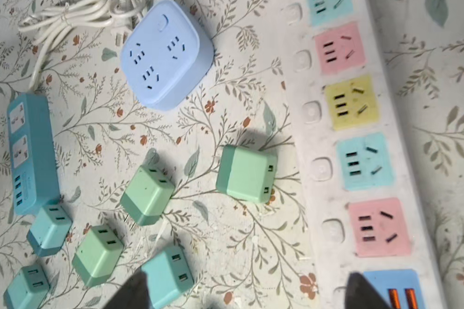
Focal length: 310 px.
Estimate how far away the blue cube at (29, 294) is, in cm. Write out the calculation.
True size ≈ 4.5 cm
Edge pixels: (11, 283), (41, 302)
Apparent size = √((41 − 11)² + (302 − 283)²) = 36 px
Depth = focal length × true size / apparent size = 310 × 4.5 / 36 = 38.8 cm
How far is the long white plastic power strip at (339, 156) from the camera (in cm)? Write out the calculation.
True size ≈ 7.6 cm
Edge pixels: (299, 166), (404, 141)
Apparent size = √((404 − 299)² + (166 − 141)²) = 108 px
Depth = focal length × true size / apparent size = 310 × 7.6 / 108 = 21.8 cm
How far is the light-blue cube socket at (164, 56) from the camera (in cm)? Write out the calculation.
True size ≈ 10.2 cm
Edge pixels: (133, 92), (196, 22)
Apparent size = √((196 − 133)² + (92 − 22)²) = 94 px
Depth = focal length × true size / apparent size = 310 × 10.2 / 94 = 33.6 cm
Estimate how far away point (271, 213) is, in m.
0.280
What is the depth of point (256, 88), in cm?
31.0
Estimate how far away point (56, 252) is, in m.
0.402
